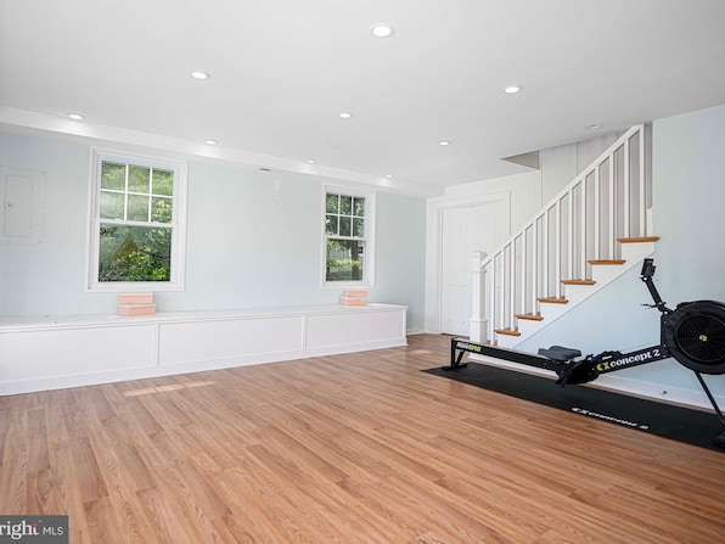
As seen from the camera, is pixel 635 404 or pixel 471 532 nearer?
pixel 471 532

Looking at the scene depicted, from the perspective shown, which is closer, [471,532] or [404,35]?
[471,532]

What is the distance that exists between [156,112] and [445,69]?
2.74 metres

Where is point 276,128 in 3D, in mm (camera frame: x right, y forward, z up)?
(-903, 4478, 1515)

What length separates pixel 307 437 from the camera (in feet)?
9.58

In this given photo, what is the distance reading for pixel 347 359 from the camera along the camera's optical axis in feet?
18.1

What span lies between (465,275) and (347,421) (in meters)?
4.58

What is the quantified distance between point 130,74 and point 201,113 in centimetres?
83

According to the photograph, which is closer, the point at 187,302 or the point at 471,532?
the point at 471,532

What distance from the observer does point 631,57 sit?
288 cm

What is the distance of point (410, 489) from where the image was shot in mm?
2213

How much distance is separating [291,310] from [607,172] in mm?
4354

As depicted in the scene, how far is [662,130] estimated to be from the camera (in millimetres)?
3969

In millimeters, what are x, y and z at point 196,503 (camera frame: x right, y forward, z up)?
(-807, 2071, -1125)

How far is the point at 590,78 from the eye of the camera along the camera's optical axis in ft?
10.5

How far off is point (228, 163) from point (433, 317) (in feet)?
14.3

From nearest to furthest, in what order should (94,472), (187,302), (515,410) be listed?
(94,472)
(515,410)
(187,302)

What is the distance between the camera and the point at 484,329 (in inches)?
213

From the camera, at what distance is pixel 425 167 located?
6.07m

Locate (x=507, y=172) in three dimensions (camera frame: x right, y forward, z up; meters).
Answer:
(2.16, 6.22, 1.48)

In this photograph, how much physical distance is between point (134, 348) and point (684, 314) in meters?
4.95

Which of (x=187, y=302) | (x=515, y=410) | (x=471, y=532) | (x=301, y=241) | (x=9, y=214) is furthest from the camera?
(x=301, y=241)

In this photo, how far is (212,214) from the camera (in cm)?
546
